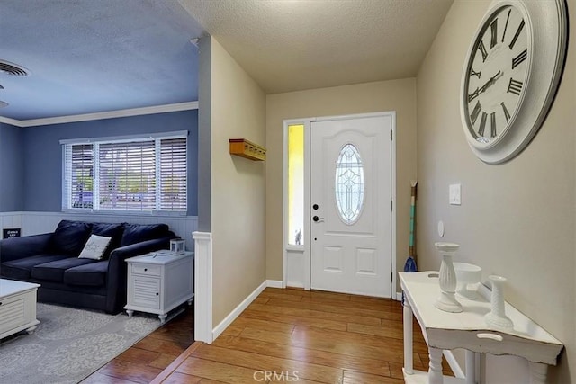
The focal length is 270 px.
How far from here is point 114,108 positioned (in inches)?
157

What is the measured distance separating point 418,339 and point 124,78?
12.7 ft

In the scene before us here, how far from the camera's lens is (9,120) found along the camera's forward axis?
4.48 metres

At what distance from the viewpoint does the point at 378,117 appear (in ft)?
10.0

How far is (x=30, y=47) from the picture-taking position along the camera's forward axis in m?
2.34

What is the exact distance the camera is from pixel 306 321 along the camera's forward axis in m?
2.47

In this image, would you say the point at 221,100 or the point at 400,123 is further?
the point at 400,123

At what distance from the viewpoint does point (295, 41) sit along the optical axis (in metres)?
2.26

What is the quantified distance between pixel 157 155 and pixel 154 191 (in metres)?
0.53

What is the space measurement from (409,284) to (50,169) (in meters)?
5.56

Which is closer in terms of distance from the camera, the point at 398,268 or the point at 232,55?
the point at 232,55

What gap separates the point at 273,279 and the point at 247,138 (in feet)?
5.82

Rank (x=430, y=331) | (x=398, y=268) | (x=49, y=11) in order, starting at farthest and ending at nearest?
(x=398, y=268)
(x=49, y=11)
(x=430, y=331)

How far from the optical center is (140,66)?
2.70 metres

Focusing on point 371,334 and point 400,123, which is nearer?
point 371,334

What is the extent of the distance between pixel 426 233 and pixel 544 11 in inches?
75.6

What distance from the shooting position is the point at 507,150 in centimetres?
112

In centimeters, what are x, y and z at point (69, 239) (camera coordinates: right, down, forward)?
(-305, 67, 375)

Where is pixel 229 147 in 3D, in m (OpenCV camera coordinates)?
(-0.53, -0.41, 2.42)

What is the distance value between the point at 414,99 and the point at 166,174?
339 centimetres

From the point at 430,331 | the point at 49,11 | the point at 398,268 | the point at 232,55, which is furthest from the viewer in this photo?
the point at 398,268

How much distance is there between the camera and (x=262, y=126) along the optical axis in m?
3.28

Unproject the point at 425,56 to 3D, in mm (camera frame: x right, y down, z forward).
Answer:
(1269, -1257, 2482)
